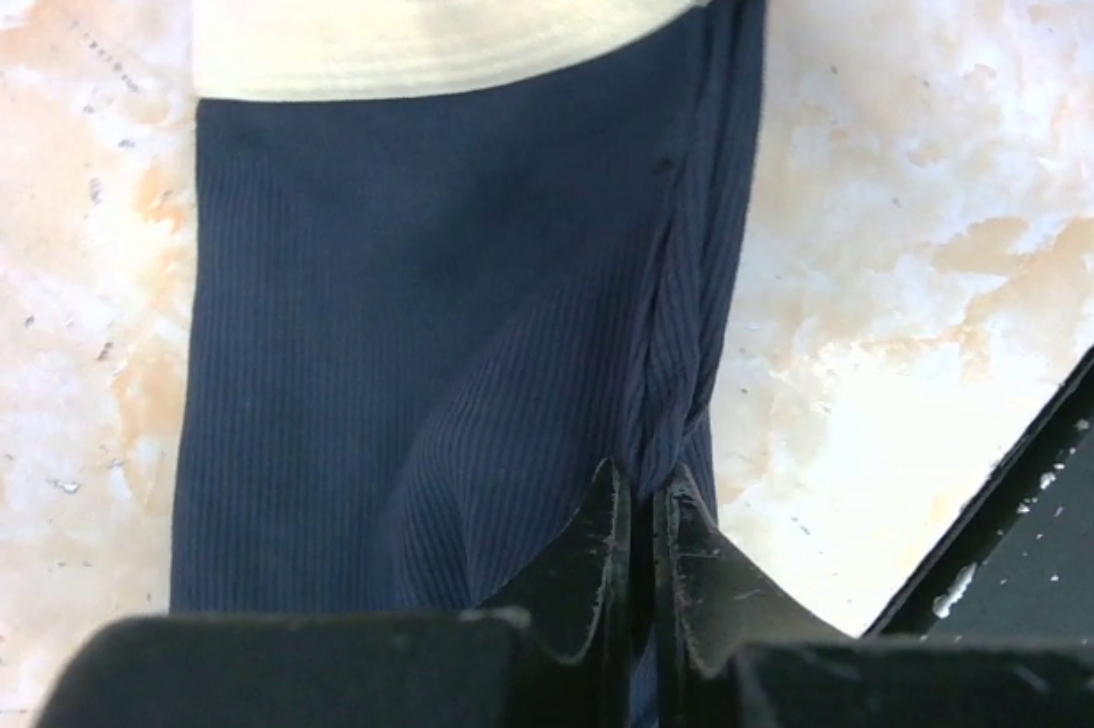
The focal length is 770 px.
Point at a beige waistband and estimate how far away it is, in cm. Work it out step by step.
Pixel: (315, 27)
Edge pixels: (194, 29), (656, 29)
Apparent size = 656 - 194 = 462 px
True size: about 11.4 cm
Distance from the camera = focal length * true size / apparent size = 770 * 11.4 / 462 = 19.0 cm
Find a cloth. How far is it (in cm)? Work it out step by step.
Pixel: (467, 245)
Edge pixels: (198, 278), (726, 310)
Apparent size = sqrt((726 - 198)^2 + (310 - 278)^2) = 529 px
True size: about 12.8 cm
Distance from the camera = focal length * true size / apparent size = 770 * 12.8 / 529 = 18.6 cm
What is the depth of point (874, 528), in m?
0.207
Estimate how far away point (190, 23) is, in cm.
18.7
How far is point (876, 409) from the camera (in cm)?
20.8
